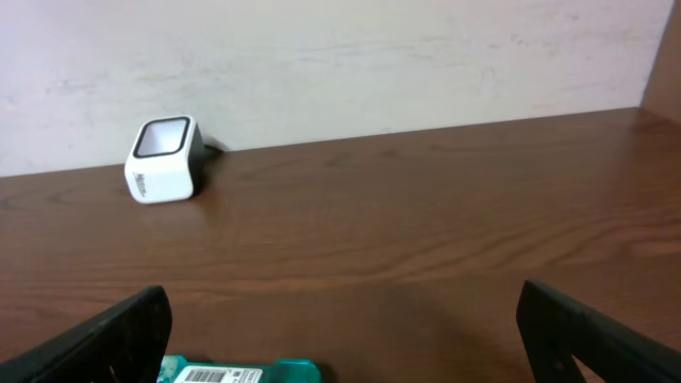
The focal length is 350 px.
Prompt: Can you tell how far the surface at (x=554, y=328) is from the camera? Measure in centimetres.
Response: 8.1 cm

Prompt: Can you tell how far the surface at (x=188, y=127) is from the camera? Measure in centimetres.
Response: 50.3 cm

Prompt: Can you tell how far the surface at (x=151, y=244) is from the camera? Measure in centimetres.
Response: 40.7 cm

Prompt: Can you tell how far the surface at (x=509, y=42) is from the camera? Measure in centimetres.
Response: 53.4 cm

Prompt: Can you tell how far the surface at (x=437, y=75) is from the camera? Measure in centimetres.
Response: 55.7 cm

Prompt: Can you tell how far the surface at (x=411, y=162) is from the camera? Measure in centimetres.
Response: 51.5 cm

Prompt: How far would I have to move to get from the surface at (x=151, y=244) to the surface at (x=437, y=75) in a straight line? Measure in centimetres.
Response: 48.1 cm

Prompt: Tell me the distance from the viewpoint to the surface at (x=478, y=243). Measure in centimetres.
Response: 35.1 cm

